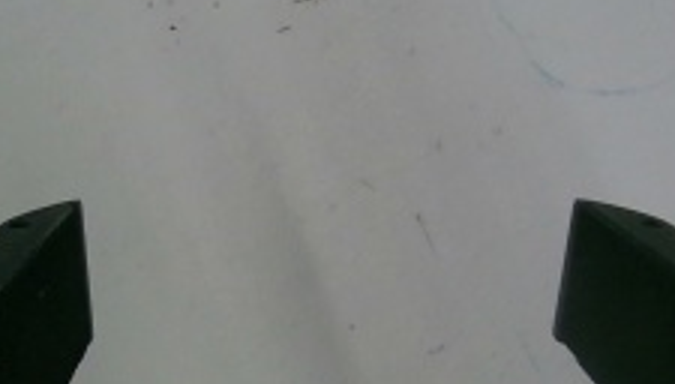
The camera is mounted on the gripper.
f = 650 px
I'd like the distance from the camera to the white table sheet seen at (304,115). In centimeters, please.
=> 23.4 cm
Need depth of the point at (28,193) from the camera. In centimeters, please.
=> 22.0 cm
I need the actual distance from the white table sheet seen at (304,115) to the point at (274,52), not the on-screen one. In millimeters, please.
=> 26 mm
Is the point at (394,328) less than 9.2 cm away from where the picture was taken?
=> no
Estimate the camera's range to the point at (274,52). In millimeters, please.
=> 238 mm
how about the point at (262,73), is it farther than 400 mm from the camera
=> no
